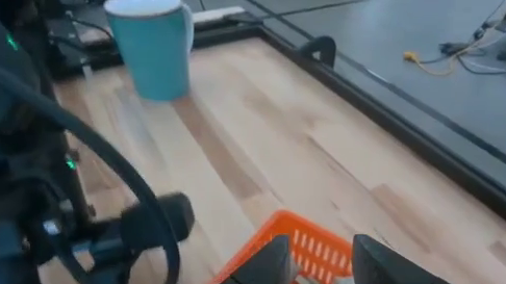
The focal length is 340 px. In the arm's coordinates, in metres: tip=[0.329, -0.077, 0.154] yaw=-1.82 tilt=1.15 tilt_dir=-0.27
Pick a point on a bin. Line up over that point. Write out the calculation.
Bin: at (269, 223)
Where the gripper would land: below the picture
Gap right in the picture: about -0.021 m
Gap up in the picture: about 0.104 m
Picture right, in the arm's axes = (cos(yaw), sin(yaw)) = (cos(-1.82), sin(-1.82)) = (-0.247, -0.969)
Picture up, in the arm's axes = (-sin(yaw), cos(yaw)) = (0.969, -0.247)
Move = gap right * picture right + gap up * picture up = -0.021 * (-0.247, -0.969) + 0.104 * (0.969, -0.247) = (0.106, -0.005) m
New position = tip + move = (0.329, -0.077) + (0.106, -0.005) = (0.435, -0.082) m
Length of the move = sqrt(0.106^2 + (-0.005)^2) = 0.106 m
Lined up before moving (within 0.02 m)? 0.106 >= 0.02, so no
